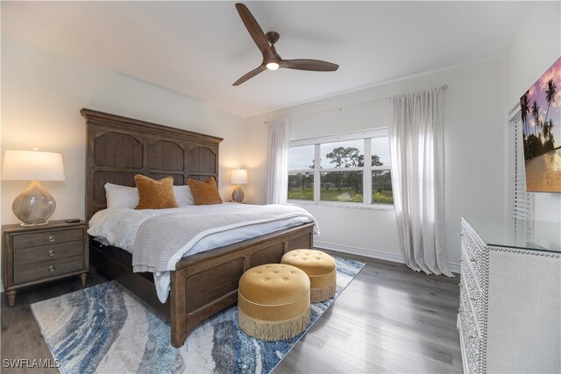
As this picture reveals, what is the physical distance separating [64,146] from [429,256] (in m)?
4.74

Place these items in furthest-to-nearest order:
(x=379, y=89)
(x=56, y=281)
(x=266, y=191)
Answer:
(x=266, y=191), (x=379, y=89), (x=56, y=281)

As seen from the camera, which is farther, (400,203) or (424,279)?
(400,203)

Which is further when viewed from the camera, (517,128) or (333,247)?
(333,247)

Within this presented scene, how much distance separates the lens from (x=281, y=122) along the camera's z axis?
4.38 metres

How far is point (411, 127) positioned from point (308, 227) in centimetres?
194

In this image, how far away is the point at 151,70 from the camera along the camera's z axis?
3.04 m

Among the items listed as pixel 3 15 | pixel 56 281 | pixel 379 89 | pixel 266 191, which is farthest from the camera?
pixel 266 191

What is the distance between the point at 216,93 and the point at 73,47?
1759mm

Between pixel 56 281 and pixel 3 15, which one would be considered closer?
pixel 3 15

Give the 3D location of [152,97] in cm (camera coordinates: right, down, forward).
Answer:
(-198, -139, 354)

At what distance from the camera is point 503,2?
6.13 ft

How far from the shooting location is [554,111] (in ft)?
4.32

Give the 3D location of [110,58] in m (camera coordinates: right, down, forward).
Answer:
(-2.06, -1.56, 2.75)

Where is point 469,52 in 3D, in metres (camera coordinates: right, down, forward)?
(2.16, -1.53, 2.60)

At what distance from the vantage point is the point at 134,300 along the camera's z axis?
7.09 ft

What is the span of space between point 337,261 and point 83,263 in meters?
3.09

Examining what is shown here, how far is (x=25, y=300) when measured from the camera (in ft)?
7.04

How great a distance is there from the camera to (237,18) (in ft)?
6.86

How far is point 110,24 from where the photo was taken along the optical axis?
2.15m

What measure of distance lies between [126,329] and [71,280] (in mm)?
1489

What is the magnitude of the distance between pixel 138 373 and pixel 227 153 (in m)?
3.85

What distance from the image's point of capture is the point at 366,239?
11.7 feet
